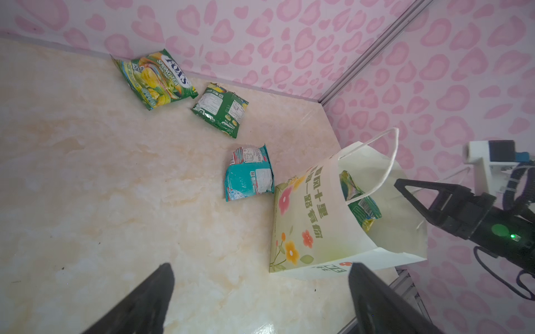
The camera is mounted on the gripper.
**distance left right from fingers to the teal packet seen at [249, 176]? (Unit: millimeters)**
23 mm to the left.

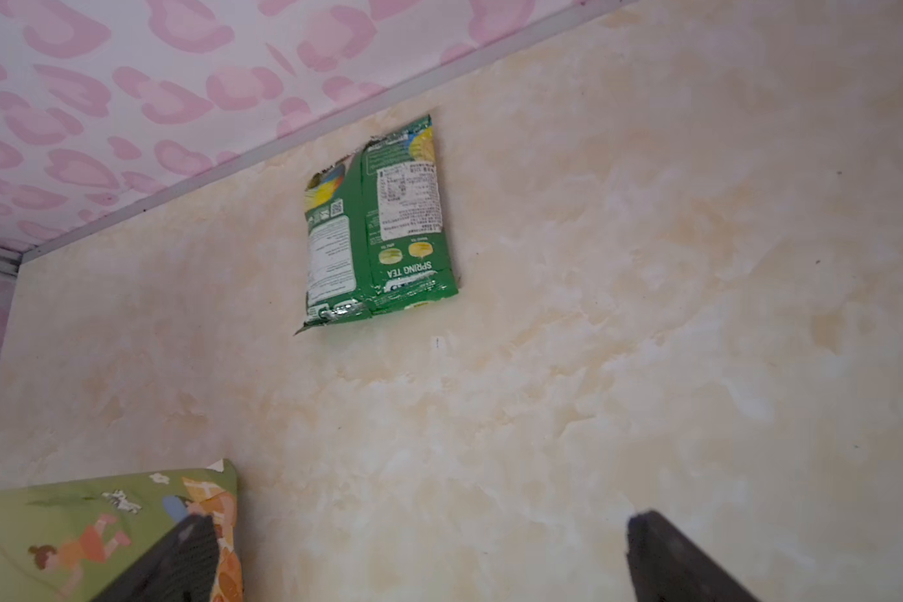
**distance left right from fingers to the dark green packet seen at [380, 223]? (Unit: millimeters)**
25 mm to the left.

